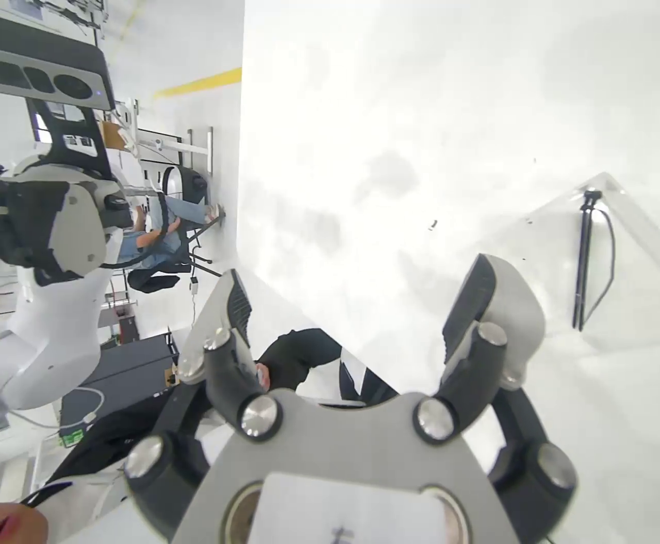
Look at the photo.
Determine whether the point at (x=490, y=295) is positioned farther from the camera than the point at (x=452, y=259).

no

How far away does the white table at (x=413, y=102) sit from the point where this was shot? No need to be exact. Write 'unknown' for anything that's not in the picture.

9 inches

